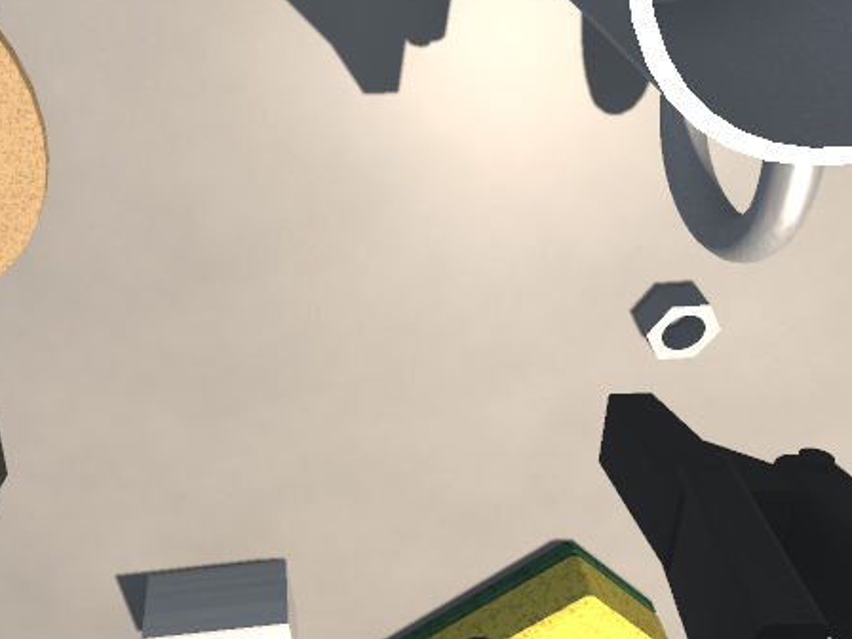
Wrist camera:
Question: Lateral offset direction of the block at (221, 611) relative to the TCP: left or right? Format: JSON
Answer: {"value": "left"}

Question: Which way must you shift to be aligned with the nut: left or right? Format: JSON
Answer: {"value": "right"}

Question: How far should the hand move laterally to line up with the mug, in cm? Format: JSON Count right as positive.
Answer: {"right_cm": 10.1}

